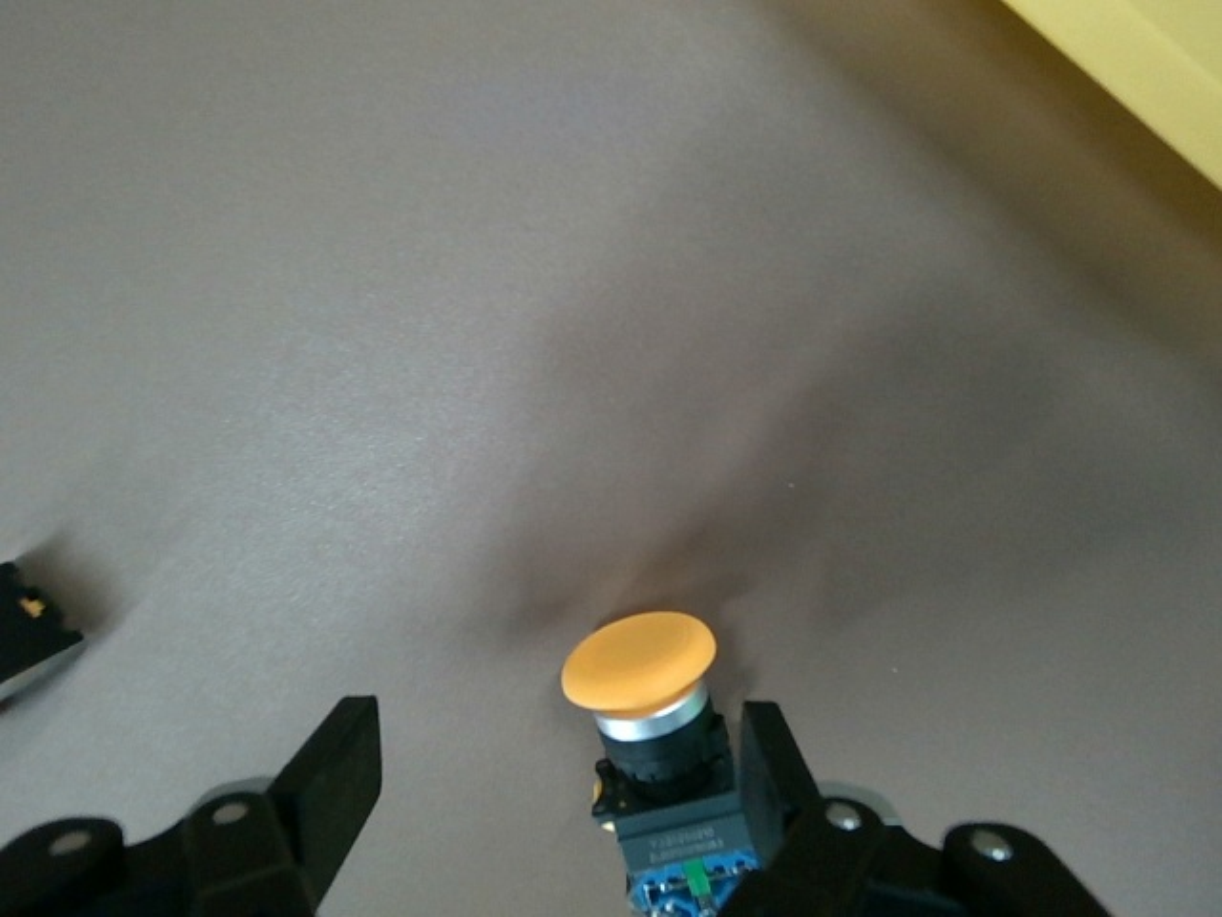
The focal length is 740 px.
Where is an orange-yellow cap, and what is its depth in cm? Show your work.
Pixel: (646, 660)
Endpoints: (570, 700), (710, 630)
Apparent span = √((710 − 570)² + (700 − 630)²) = 157 px
Physical span ≈ 3.8 cm
Depth = focal length × physical span / apparent span = 740 × 3.8 / 157 = 17.9 cm
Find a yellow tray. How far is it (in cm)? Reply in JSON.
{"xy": [1152, 52], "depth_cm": 14.8}
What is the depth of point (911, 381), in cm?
19.0
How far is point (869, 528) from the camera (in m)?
0.196
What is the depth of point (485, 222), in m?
0.186
